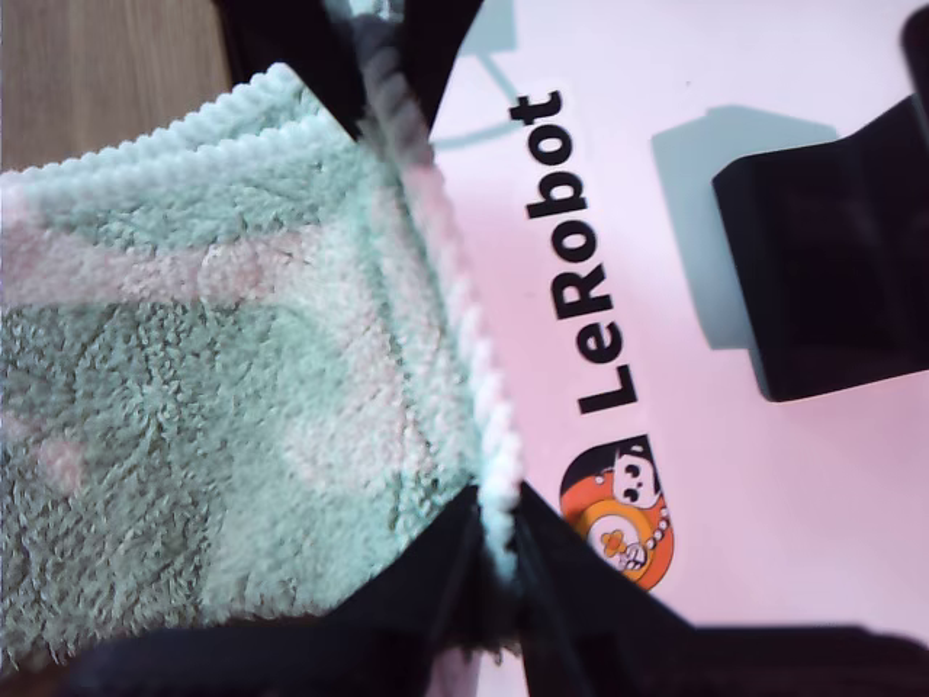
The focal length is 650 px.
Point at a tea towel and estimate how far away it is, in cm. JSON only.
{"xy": [219, 378], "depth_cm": 18.5}
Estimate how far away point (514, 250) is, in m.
0.219
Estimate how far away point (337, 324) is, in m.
0.184
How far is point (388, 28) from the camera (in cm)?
13.4
